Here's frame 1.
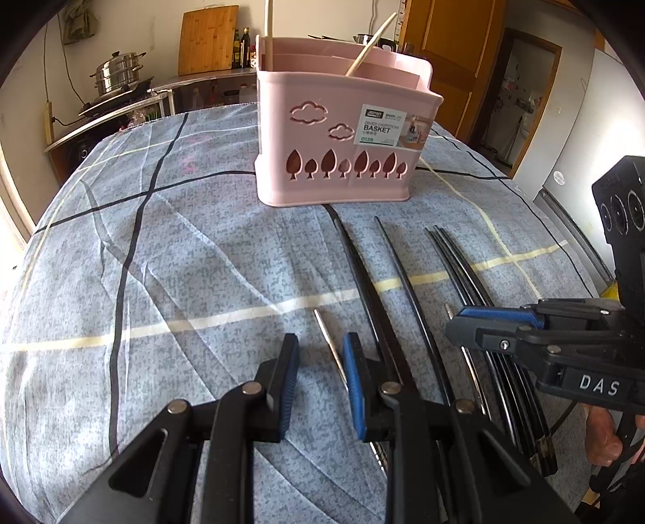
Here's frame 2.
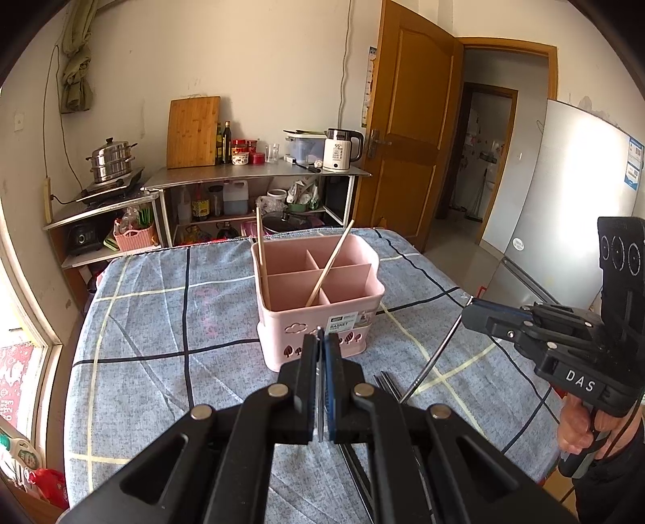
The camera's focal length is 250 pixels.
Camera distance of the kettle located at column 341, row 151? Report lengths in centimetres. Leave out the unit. 117.6
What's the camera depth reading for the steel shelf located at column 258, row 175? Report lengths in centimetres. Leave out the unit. 109.2
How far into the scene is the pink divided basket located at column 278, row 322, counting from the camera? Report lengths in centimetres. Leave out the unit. 25.7
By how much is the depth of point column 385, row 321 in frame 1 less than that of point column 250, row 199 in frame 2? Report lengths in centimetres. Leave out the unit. 136.0
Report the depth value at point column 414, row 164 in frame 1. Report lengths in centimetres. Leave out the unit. 19.7
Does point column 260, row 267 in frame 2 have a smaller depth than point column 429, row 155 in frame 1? Yep.
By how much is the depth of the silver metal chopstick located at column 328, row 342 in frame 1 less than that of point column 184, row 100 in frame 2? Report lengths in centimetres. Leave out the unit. 87.9
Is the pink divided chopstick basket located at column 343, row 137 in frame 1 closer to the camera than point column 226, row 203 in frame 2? Yep.
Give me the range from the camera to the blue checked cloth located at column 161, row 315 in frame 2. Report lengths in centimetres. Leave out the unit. 35.0
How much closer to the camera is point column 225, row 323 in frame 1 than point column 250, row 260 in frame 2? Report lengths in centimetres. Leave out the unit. 37.3
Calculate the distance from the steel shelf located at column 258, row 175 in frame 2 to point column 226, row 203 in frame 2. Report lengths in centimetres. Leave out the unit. 41.4
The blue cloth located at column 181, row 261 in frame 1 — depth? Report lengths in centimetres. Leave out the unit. 14.8
